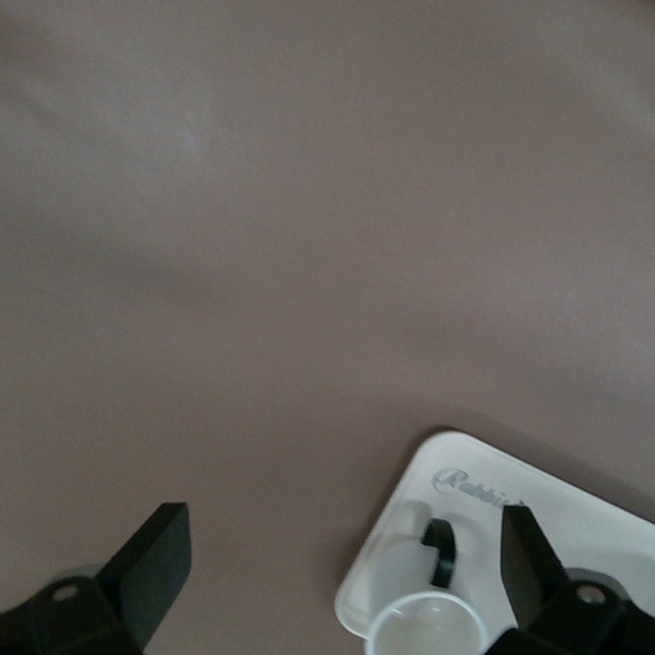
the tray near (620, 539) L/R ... right
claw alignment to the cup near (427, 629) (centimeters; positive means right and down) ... [5.5, 23.3]
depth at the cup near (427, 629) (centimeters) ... 47.5
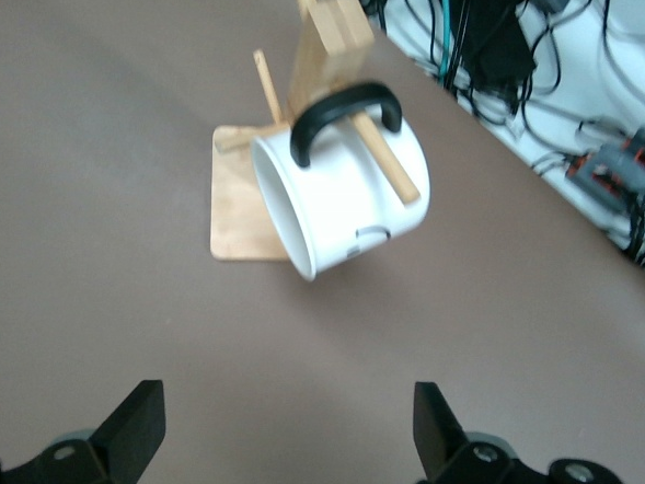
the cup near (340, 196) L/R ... right
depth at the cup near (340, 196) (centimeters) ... 23.5
